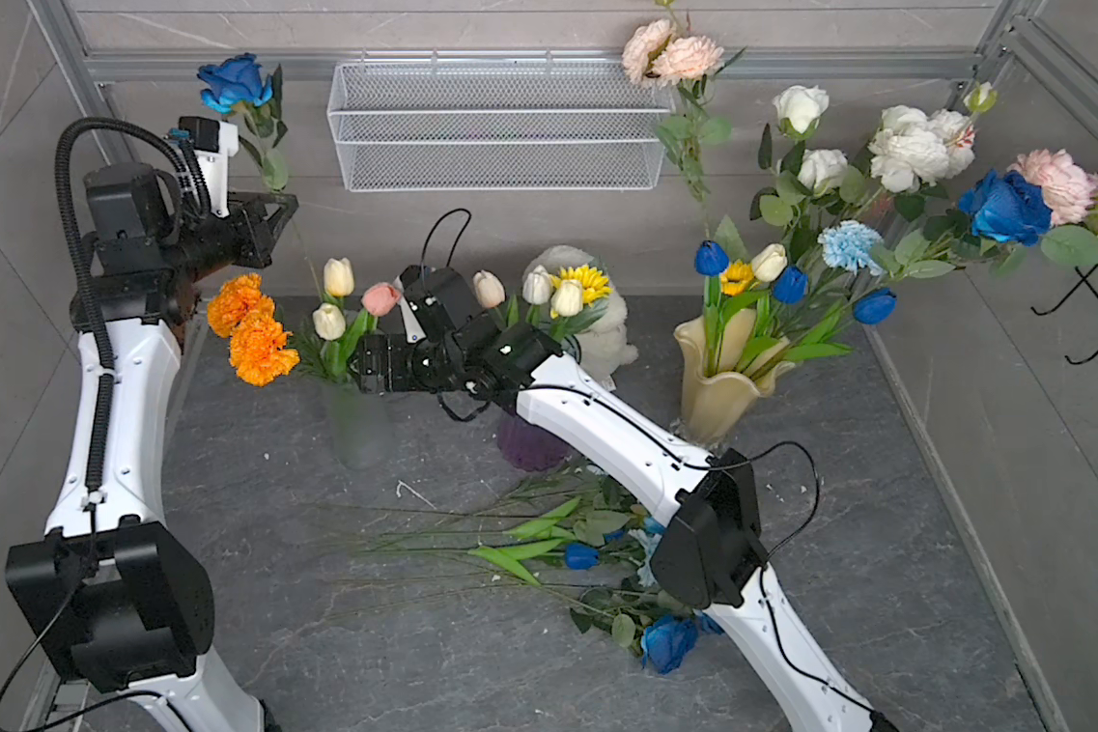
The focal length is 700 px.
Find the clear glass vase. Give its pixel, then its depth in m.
(364, 427), 1.044 m
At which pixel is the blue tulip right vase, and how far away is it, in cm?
(877, 307), 75.1 cm
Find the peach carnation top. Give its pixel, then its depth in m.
(652, 51), 0.822 m
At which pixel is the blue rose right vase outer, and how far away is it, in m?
(1002, 206), 0.610 m
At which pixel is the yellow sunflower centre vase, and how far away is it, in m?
(596, 285), 0.851 m
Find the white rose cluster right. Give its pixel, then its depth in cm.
(912, 147), 73.0 cm
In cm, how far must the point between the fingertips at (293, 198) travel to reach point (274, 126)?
8.2
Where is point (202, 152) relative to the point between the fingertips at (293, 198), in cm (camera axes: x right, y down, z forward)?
-5.4, -1.8, -11.5
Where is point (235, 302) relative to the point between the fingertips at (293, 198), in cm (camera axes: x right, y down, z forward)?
-5.2, 11.7, -3.2
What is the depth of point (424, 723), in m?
0.805
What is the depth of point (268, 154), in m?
0.733
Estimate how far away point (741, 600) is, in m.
0.620
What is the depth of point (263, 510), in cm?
97.4
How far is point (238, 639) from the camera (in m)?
0.865
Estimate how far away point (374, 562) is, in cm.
92.4
